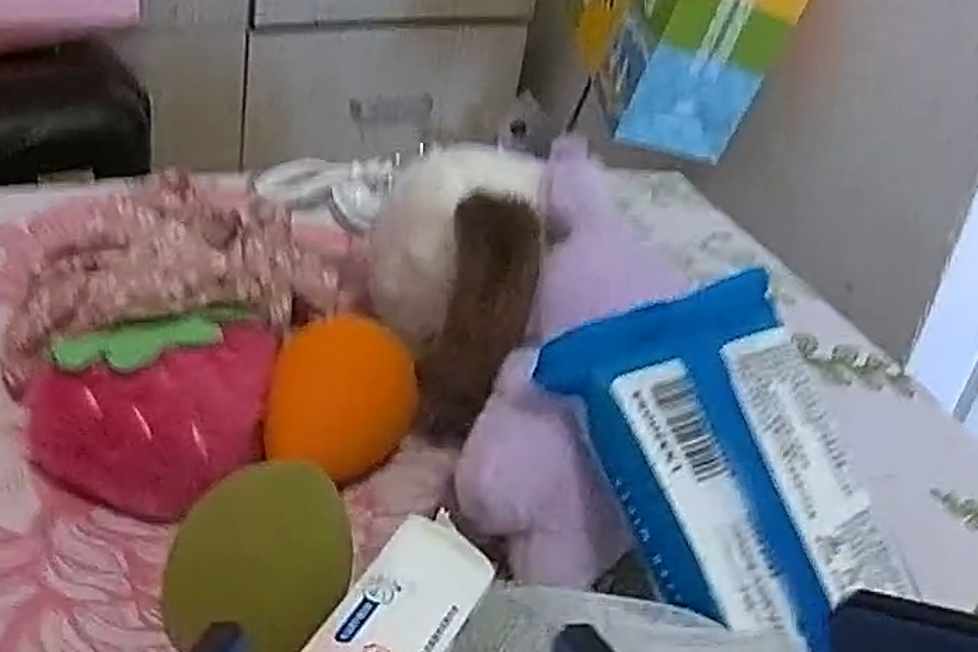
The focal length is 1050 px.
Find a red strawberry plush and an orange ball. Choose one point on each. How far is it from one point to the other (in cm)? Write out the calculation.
Red strawberry plush: at (157, 414), depth ≈ 24.7 cm
Orange ball: at (342, 393), depth ≈ 26.5 cm
Gap in the image plane ≈ 4.4 cm
Depth gap = 26.5 - 24.7 = 1.8 cm
Distance = sqrt(gap in the image plane^2 + depth gap^2) = sqrt(4.4^2 + 1.8^2) = 4.8 cm
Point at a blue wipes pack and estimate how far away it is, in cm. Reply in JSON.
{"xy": [725, 449], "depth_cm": 22.9}
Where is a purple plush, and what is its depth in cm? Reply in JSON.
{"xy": [534, 483], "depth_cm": 23.8}
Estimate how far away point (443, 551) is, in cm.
20.9
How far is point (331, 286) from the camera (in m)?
0.305
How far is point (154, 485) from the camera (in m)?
0.249
